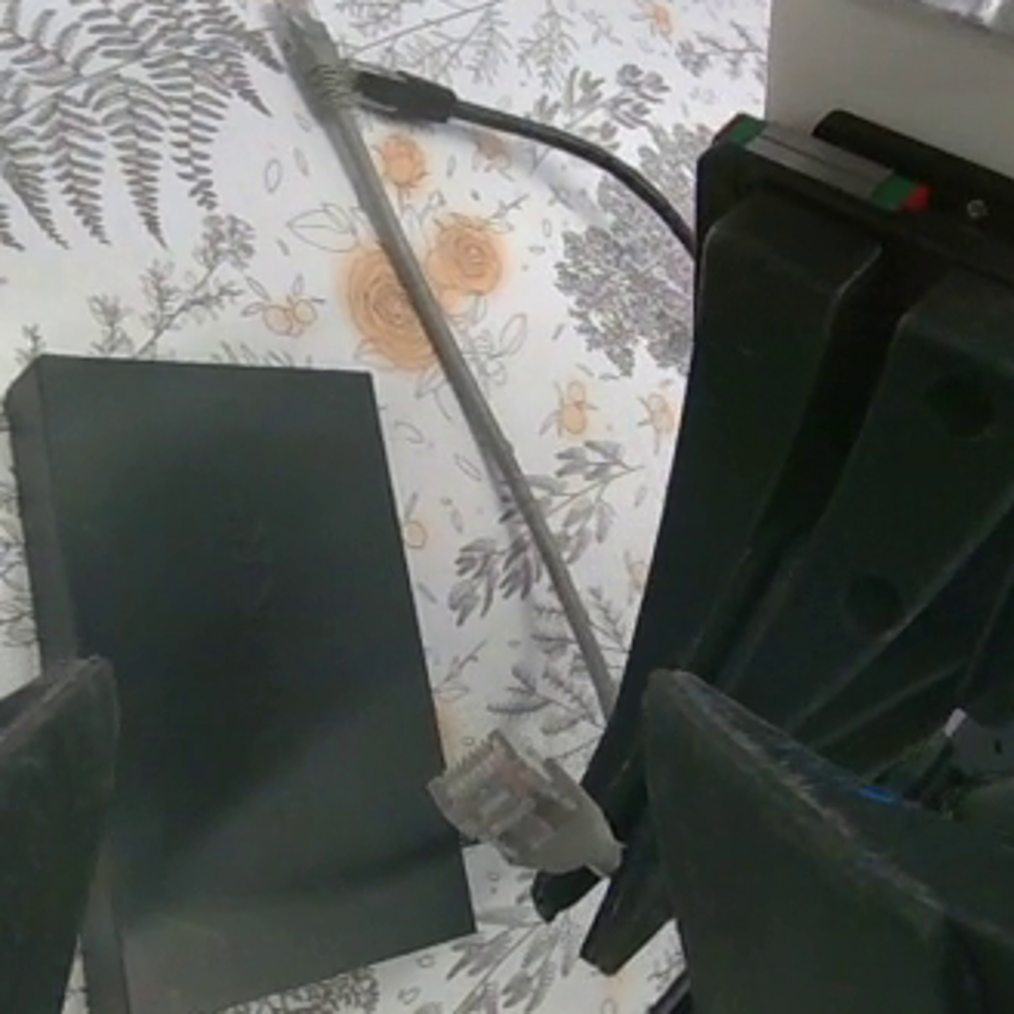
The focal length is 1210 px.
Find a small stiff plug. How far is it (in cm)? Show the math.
Position in the image: (510, 802)
Edges: (506, 855), (558, 768)
Size in the image = sqrt((558 - 506)^2 + (855 - 768)^2) = 101 px
True size ≈ 1.4 cm
Depth = focal length * true size / size in the image = 1210 * 1.4 / 101 = 16.8 cm
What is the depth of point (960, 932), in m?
0.07
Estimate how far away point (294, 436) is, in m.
0.33
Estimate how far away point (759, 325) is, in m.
0.16
